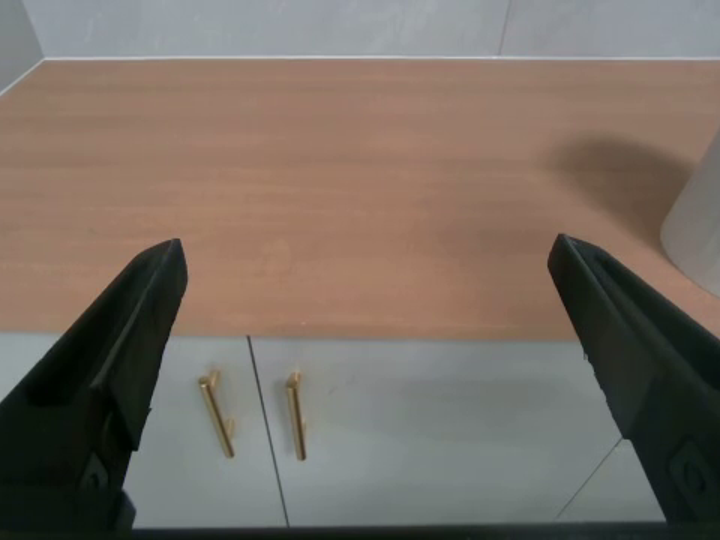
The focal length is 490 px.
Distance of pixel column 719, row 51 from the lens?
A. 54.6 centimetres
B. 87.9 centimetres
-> B.
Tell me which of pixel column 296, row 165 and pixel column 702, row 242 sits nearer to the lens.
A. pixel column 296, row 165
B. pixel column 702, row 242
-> B.
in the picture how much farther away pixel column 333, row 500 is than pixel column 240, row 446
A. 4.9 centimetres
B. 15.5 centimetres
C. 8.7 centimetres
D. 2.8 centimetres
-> B.
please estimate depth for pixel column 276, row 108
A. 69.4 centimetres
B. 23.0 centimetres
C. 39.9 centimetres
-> A.
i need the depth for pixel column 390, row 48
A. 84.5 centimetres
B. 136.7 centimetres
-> A.
